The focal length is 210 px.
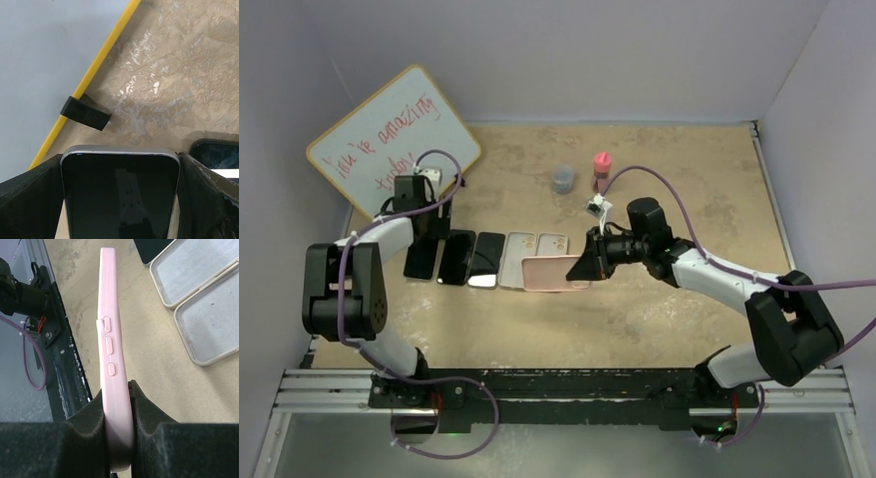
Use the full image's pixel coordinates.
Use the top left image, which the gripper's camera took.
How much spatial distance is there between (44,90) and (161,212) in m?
0.106

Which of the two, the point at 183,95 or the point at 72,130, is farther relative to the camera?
the point at 72,130

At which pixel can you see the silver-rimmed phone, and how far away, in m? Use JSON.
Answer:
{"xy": [119, 199], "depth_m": 0.134}

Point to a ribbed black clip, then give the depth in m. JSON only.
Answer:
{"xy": [86, 113], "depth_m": 0.137}

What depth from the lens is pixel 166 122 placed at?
0.525ft

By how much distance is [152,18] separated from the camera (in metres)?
0.151

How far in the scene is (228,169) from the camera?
14.7cm

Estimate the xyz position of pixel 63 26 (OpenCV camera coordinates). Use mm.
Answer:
(-29, -49, 115)

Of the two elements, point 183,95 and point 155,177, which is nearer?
point 155,177

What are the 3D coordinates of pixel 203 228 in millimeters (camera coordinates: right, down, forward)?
(36, 47, 89)

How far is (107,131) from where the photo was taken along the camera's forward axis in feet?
0.561

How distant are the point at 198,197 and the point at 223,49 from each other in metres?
0.104

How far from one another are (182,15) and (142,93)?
2.37 inches

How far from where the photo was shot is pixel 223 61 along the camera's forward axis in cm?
14.5

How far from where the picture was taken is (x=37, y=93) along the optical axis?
129mm

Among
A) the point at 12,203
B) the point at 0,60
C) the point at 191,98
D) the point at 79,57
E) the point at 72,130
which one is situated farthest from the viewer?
the point at 72,130

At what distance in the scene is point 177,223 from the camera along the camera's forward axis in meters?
0.166

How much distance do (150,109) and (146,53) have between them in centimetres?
4.1

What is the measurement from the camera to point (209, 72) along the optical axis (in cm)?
14.8
